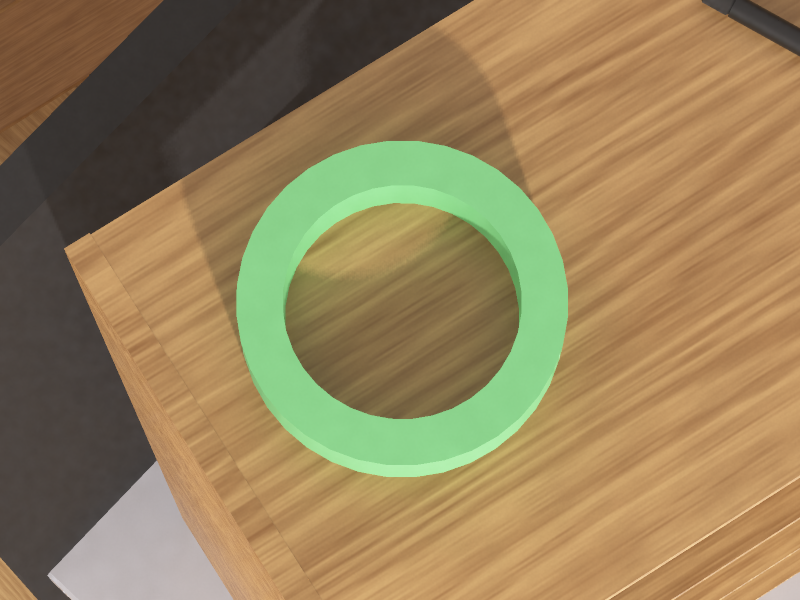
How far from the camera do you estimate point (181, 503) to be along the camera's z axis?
1.53m

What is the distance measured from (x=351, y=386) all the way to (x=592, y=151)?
4.38 inches

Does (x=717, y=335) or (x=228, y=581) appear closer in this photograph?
(x=717, y=335)

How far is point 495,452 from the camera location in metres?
1.06

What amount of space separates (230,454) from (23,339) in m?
0.22

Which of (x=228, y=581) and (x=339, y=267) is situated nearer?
(x=339, y=267)

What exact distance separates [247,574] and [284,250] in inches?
9.05

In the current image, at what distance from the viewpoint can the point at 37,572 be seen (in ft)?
5.38

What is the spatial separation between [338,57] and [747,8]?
29.0 cm

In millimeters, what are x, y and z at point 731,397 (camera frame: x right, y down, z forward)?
(107, 31, 1065)

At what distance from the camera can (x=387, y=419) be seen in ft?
3.41

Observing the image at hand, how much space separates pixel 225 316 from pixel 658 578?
26.0 cm

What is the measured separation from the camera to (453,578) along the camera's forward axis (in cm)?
105.3

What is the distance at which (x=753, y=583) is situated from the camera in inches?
65.14

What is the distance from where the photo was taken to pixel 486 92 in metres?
1.09

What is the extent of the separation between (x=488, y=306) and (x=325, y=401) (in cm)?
6.8

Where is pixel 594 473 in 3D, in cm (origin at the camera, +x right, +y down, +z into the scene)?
(6.2, 5.6, 106.0)

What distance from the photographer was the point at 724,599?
1653mm

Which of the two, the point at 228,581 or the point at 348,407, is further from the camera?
the point at 228,581

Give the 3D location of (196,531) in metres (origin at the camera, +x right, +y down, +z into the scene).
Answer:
(-0.097, 0.110, 1.568)

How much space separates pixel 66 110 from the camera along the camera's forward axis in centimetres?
114.4
